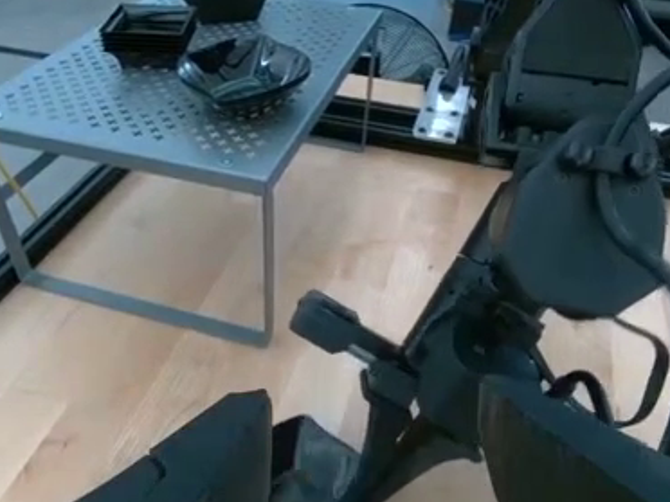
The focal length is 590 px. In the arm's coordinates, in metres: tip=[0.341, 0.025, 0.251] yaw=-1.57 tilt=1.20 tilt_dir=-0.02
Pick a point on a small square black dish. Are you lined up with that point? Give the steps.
Small square black dish: pixel (245, 72)
Spot straight below the gripper: below the picture
Offset right in the picture ≈ -0.055 m
Offset up in the picture ≈ 0.324 m
Picture right, in the arm's axes = (cos(yaw), sin(yaw)) = (cos(-1.57), sin(-1.57)) = (0.001, -1.000)
Picture up, in the arm's axes = (-sin(yaw), cos(yaw)) = (1.000, 0.001)
Move = offset right · picture right + offset up · picture up = -0.055 · (0.001, -1.000) + 0.324 · (1.000, 0.001) = (0.324, 0.055) m
Target = tip + move = (0.341, 0.025) + (0.324, 0.055) = (0.665, 0.080) m
Distance to move = √(0.324² + 0.055²) = 0.329 m
Lined up (within 0.02 m)? 0.329 ≥ 0.02, so no
